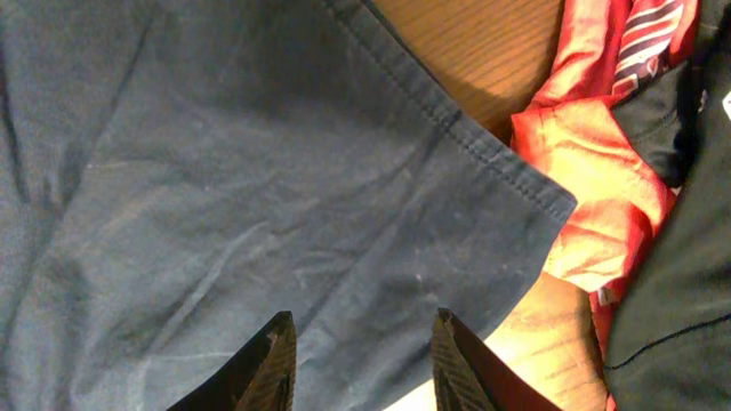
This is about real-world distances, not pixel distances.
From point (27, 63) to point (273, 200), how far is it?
0.12 m

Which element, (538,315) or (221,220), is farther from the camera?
(538,315)

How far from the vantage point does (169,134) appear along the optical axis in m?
0.17

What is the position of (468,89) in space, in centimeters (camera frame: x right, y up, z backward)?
(5.2, 5.6, -18.0)

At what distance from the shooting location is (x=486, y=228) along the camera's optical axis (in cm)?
19.0

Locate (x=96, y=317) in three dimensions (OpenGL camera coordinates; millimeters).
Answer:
(-134, -58, -185)

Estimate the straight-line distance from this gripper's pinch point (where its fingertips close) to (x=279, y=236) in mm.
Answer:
103

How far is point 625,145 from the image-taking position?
0.556ft

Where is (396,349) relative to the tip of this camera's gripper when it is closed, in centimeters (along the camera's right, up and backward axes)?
(1.9, -4.6, -11.0)

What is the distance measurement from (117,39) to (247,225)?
0.10 meters

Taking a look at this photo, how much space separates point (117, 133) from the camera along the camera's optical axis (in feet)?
0.55

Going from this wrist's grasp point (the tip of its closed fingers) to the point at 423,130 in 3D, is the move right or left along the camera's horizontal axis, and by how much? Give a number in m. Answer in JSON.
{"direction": "right", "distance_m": 0.030}

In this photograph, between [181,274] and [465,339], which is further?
[181,274]

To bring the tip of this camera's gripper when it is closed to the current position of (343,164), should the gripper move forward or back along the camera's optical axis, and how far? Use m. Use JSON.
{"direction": "forward", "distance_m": 0.087}

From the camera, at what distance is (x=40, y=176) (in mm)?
167

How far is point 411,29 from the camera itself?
0.17 meters

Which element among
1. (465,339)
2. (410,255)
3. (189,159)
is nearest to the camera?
(465,339)

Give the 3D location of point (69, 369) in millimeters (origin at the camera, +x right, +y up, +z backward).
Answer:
(-152, -86, -190)

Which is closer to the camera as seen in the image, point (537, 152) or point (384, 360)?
point (537, 152)

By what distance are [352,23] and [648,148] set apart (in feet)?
0.48

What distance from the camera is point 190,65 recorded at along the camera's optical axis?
0.16 m

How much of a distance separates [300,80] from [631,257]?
183mm

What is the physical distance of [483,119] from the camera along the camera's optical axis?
0.18m

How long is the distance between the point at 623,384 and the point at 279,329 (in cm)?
21.4

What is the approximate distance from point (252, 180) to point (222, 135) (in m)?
0.03

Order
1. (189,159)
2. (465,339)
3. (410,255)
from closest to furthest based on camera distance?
1. (465,339)
2. (189,159)
3. (410,255)

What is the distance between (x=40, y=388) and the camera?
191 millimetres
